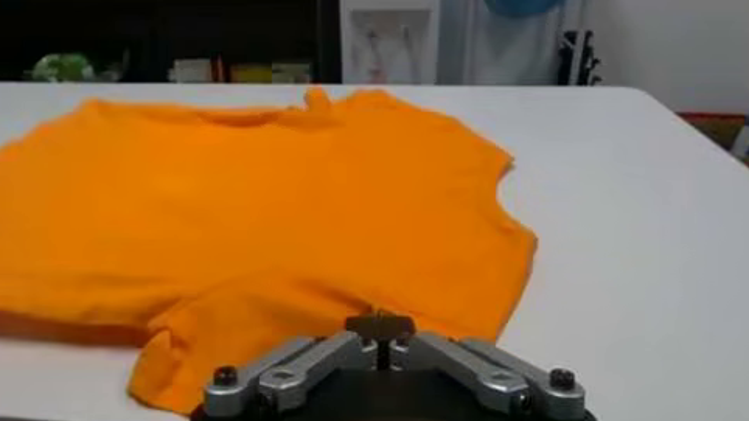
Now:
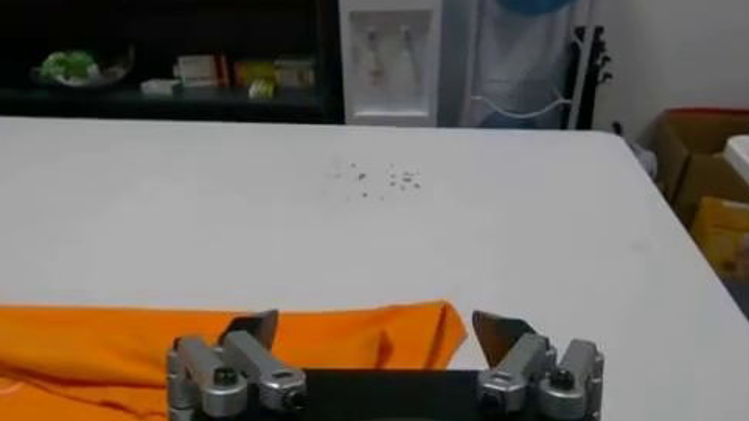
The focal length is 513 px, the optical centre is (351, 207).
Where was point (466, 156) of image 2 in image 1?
[496, 104]
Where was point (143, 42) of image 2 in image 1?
[139, 47]
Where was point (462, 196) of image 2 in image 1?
[500, 131]
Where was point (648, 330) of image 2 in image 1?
[712, 222]
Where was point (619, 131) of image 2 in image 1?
hidden
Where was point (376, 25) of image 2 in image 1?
[376, 23]
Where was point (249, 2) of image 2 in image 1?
[247, 7]
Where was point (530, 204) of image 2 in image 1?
[569, 136]
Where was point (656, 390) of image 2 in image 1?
[734, 265]
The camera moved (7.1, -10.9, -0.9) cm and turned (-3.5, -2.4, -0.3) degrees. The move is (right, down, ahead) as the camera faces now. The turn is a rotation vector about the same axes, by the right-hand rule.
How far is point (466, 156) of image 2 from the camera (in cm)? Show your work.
Match in image 1: (496, 104)
Lens distortion: small
Without the rotation = (496, 104) rotated by (3.5, 2.4, 0.3) degrees = (522, 70)
Disparity in y = 70 - 156 = -86 px
Pixels from centre = 70 - 207 = -137 px
Depth = (focal length * move down - pixels from centre * move ahead) / disparity = (513 * (-10.9) - (-137) * (-0.9)) / (-86) = (-5591.7 - 123.3) / (-86) = -5715 / (-86) = 66.5 cm
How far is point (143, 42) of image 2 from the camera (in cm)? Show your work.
Match in image 1: (139, 47)
Lens distortion: small
Without the rotation = (139, 47) rotated by (3.5, 2.4, 0.3) degrees = (160, 14)
Disparity in y = 14 - 42 = -28 px
Pixels from centre = 14 - 207 = -193 px
Depth = (focal length * move down - pixels from centre * move ahead) / disparity = (513 * (-10.9) - (-193) * (-0.9)) / (-28) = (-5591.7 - 173.7) / (-28) = -5765.4 / (-28) = 205.9 cm
